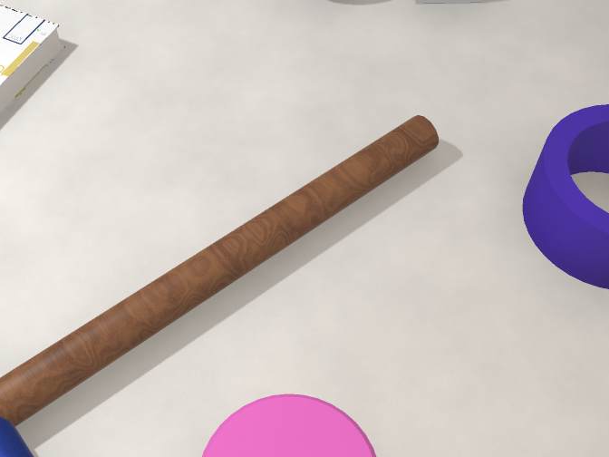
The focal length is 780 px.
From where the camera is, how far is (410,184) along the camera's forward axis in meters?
0.495

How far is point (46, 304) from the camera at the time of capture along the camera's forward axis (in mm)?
439

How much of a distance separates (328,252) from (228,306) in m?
0.068

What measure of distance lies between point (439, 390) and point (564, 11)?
0.337 m

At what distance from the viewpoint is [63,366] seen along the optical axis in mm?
391

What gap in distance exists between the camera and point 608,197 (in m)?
0.493

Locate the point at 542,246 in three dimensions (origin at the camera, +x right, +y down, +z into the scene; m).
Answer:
(0.142, 0.011, 0.464)

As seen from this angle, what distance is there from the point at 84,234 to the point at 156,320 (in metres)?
0.089

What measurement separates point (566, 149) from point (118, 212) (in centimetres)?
27.0

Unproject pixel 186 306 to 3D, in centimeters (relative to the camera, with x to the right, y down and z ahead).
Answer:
(-6.4, 4.2, 42.2)

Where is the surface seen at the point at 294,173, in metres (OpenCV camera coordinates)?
(-0.006, -0.035, 0.498)

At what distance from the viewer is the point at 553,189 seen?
1.426 feet

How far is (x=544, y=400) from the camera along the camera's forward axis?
16.24 inches

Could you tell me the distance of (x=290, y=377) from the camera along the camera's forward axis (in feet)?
1.366

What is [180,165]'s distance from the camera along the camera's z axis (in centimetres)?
50.0

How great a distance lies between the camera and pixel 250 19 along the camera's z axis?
0.583 m
